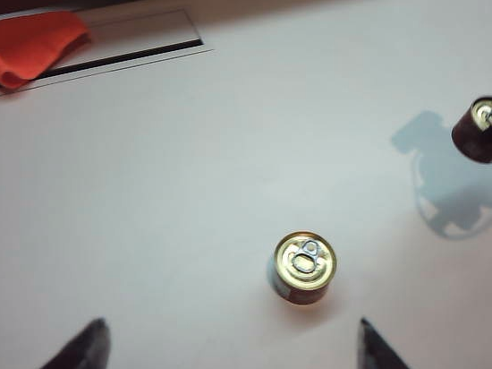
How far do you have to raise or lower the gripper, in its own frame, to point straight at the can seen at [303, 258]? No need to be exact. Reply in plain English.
The up/down move of the end effector in its own frame that lines it up with the can seen at [303, 258] is 0.14 metres down.

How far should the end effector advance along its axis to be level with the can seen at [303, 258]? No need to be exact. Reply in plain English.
The approach-axis offset between the TCP and the can seen at [303, 258] is 0.19 metres.

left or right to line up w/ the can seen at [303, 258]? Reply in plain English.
To reach the can seen at [303, 258], the hand has to go right.

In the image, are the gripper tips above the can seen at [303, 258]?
No.

